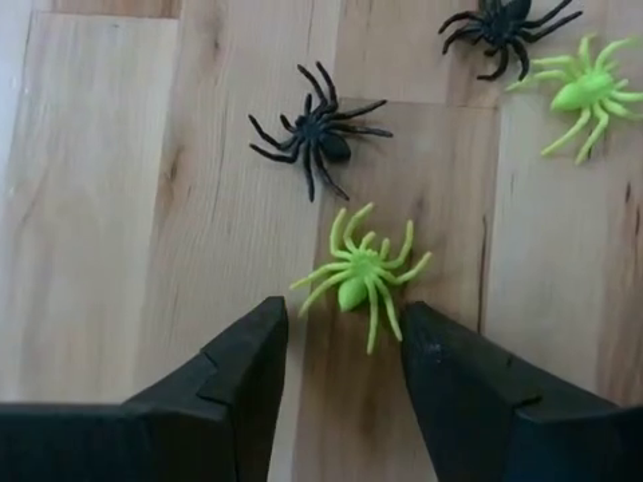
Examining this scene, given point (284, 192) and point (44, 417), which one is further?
point (284, 192)

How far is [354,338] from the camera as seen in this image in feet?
0.32

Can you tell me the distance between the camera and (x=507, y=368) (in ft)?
0.23

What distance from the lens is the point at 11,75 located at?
101mm

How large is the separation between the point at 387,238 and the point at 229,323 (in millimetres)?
40

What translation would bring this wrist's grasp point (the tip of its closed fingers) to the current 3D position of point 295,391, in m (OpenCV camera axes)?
(-0.013, 0.014, -0.012)

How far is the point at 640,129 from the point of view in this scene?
95 mm

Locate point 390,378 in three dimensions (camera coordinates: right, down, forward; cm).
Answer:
(1.5, 3.1, 9.7)

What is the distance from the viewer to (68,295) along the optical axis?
0.10 meters

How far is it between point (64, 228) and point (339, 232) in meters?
0.06

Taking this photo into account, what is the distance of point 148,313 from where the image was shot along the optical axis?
0.322 feet

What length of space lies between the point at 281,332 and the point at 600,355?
0.07 meters

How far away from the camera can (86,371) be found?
9.8cm

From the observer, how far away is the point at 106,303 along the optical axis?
0.323 ft

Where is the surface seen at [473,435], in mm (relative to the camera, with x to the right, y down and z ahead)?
(25, 32, 71)

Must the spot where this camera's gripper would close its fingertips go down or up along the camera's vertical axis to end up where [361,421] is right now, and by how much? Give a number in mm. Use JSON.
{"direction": "down", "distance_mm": 20}

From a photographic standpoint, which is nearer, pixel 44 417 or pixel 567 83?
pixel 44 417

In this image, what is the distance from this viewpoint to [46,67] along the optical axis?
0.10 m

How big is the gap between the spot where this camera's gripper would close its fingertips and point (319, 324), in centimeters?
1.4

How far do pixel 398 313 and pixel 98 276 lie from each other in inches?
2.73

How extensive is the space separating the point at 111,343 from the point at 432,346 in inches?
2.80

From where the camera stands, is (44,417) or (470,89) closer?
(44,417)

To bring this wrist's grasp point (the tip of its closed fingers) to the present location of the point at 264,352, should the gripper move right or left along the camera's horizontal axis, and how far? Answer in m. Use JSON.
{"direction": "left", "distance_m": 0.017}

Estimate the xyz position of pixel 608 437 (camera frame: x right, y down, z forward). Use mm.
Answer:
(29, 20, 44)

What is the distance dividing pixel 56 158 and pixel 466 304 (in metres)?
0.10
